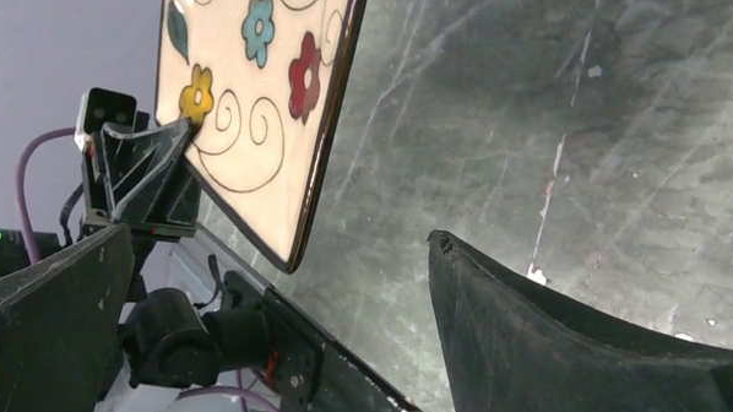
Q: How far must I push the gripper forward so the fingertips line up with the plate at pixel 271,41, in cm? Answer in a sentence.
A: Along where the gripper points, the separation between its tips and the plate at pixel 271,41 is 13.0 cm.
Q: Which way, and how far, should the hand shift sideways to be centered on the plate at pixel 271,41, in cm? Answer in a sentence.
A: Taken left-right from the claw, the plate at pixel 271,41 is located 0.7 cm to the left.
